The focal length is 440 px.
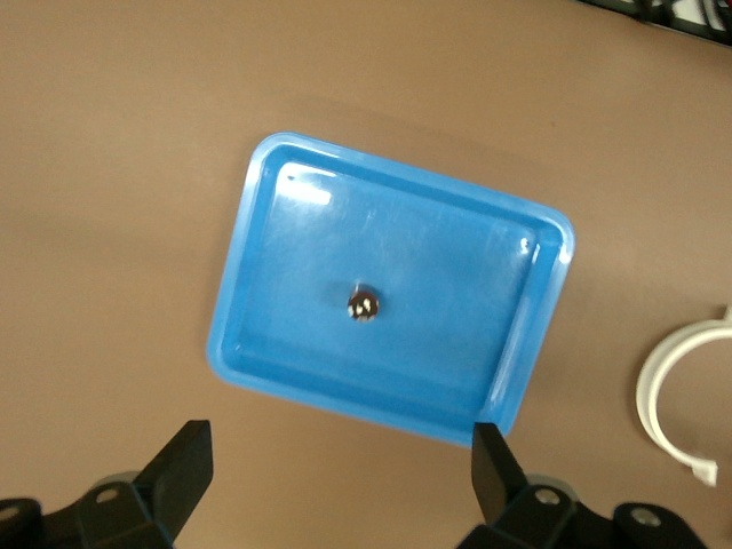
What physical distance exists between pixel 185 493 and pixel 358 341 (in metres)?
0.361

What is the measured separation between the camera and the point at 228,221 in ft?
1.534

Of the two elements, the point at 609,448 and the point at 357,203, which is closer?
the point at 357,203

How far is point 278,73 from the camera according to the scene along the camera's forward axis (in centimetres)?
44.6

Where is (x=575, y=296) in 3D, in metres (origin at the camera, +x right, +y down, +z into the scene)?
(0.226, 0.019, 0.485)

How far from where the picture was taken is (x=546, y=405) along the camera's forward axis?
504 millimetres

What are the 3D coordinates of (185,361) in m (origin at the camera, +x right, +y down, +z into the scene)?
(-0.204, 0.092, 0.490)

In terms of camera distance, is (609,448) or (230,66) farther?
(609,448)

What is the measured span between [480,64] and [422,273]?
22.1 cm

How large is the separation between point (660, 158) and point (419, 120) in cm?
25.8

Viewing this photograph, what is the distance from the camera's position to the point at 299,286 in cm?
47.8

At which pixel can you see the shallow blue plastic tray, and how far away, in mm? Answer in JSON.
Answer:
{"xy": [522, 343], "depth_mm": 472}

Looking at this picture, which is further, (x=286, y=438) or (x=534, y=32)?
(x=286, y=438)

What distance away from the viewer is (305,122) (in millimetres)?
453

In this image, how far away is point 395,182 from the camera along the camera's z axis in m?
0.448

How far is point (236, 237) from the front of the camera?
0.444m

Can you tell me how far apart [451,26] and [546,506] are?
459 millimetres

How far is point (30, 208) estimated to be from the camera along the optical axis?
0.462 metres
